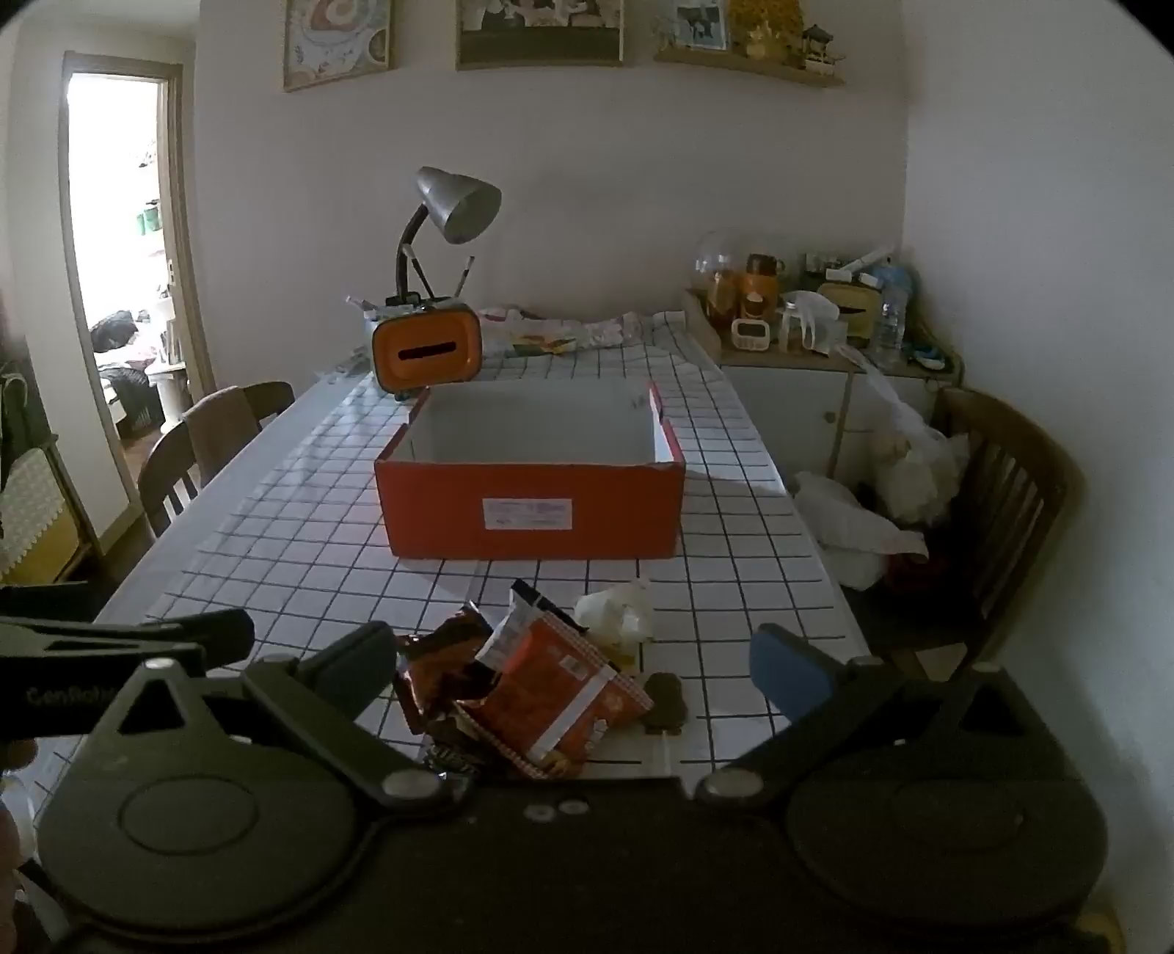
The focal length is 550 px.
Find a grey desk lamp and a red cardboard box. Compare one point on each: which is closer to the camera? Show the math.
Grey desk lamp: at (462, 207), depth ≈ 86.7 cm
Red cardboard box: at (536, 468), depth ≈ 45.9 cm
Compare the depths: 45.9 < 86.7
Answer: red cardboard box
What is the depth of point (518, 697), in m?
0.326
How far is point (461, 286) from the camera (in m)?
1.225
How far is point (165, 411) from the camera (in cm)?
273.4
